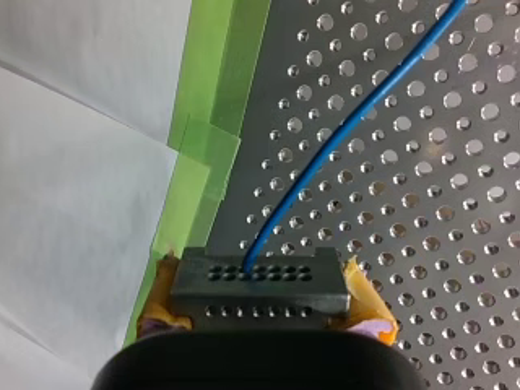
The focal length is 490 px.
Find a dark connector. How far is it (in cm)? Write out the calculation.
Location: (259, 281)
Edges: (169, 288), (346, 288)
Apparent span = 346 - 169 = 177 px
Real span ≈ 4.3 cm
Depth = focal length · real span / apparent span = 490 · 4.3 / 177 = 11.9 cm
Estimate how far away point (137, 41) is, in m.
0.327
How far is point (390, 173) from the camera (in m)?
0.287
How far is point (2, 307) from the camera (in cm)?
48.1
